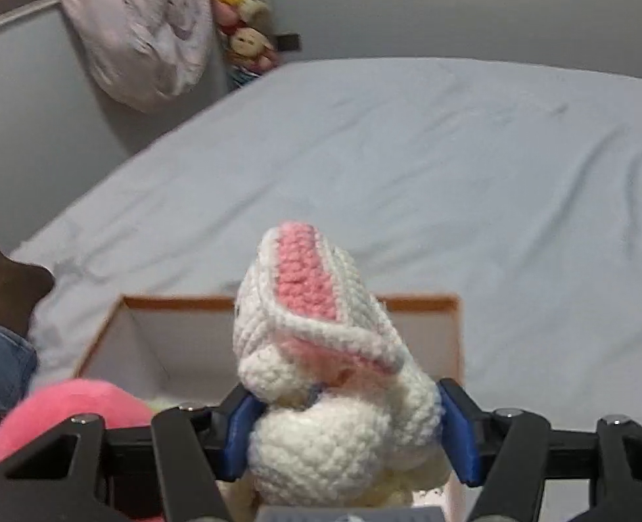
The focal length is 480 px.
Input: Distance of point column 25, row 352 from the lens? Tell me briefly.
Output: That's 505 mm.
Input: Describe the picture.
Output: A black gripper with blue pads holds a white and pink crocheted bunny over an open box on a surface covered with a pale sheet.
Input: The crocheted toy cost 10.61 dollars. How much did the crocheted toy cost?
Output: 10.61 dollars
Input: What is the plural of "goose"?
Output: The plural of "goose" is "geese".
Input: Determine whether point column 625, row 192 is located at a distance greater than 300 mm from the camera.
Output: Yes.
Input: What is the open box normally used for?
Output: holding or storing things
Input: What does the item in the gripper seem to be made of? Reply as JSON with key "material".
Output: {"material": "yarn"}
